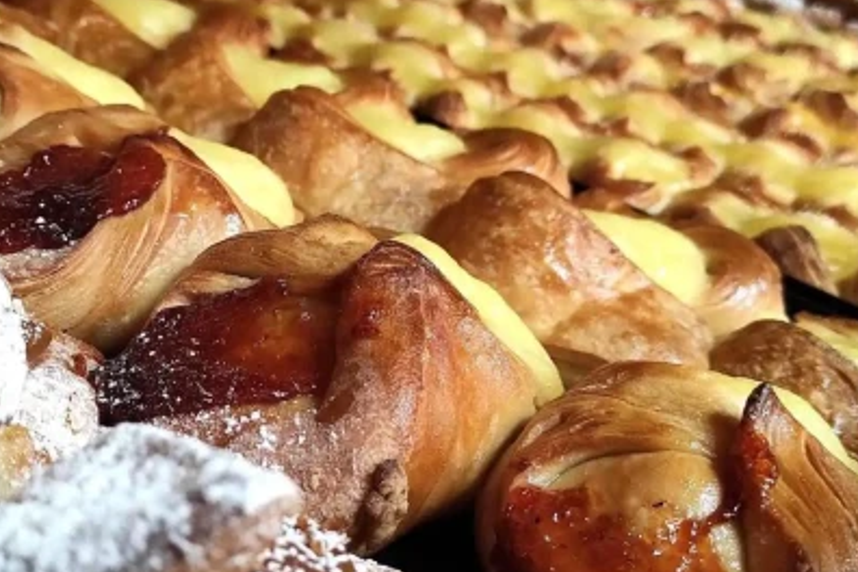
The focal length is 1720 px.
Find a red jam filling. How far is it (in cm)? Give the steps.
Pixel: (222, 354)
Endpoints: (98, 388), (334, 323)
Size in the image = √((334 - 98)² + (388 - 323)²) = 245 px
Physical size ≈ 4.3 cm
Depth = focal length × physical size / size in the image = 1720 × 4.3 / 245 = 30.2 cm
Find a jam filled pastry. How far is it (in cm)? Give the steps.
Pixel: (339, 369)
Endpoints: (135, 339), (555, 395)
Size in the image = √((555 - 135)² + (395 - 339)²) = 424 px
Physical size ≈ 7.4 cm
Depth = focal length × physical size / size in the image = 1720 × 7.4 / 424 = 30.0 cm
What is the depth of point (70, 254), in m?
0.317
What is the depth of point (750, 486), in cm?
28.6
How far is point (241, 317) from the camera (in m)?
0.306
